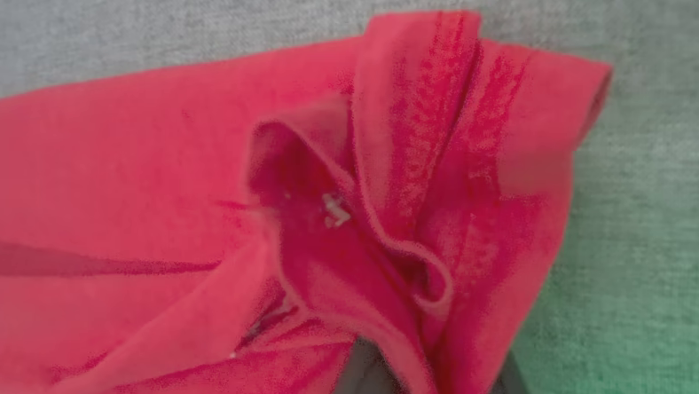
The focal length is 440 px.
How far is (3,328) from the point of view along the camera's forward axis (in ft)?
0.464

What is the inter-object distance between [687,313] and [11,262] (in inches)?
6.93

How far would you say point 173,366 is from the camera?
10.9 centimetres

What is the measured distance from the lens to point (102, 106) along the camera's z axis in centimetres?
12.2

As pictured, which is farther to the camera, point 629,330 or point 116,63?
point 116,63

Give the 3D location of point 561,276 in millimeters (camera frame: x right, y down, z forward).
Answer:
(40, 15, 78)

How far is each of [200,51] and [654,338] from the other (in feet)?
0.399

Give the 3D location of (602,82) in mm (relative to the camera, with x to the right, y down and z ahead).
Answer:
(40, -18, 64)

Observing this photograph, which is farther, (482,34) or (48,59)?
(48,59)

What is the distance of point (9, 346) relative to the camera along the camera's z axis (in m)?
0.140

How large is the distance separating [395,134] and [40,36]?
0.443ft

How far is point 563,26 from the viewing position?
7.6 cm

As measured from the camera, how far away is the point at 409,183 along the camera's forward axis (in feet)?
0.255

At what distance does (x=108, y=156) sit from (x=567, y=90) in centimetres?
11.1

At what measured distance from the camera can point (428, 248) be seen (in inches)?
3.07

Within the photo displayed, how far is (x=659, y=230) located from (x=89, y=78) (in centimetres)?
15.4

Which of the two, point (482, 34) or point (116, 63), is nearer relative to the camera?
point (482, 34)

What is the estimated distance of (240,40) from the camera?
0.112 meters

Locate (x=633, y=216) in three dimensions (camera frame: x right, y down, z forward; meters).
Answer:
(0.051, 0.004, 0.072)

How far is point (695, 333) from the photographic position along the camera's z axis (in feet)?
0.225
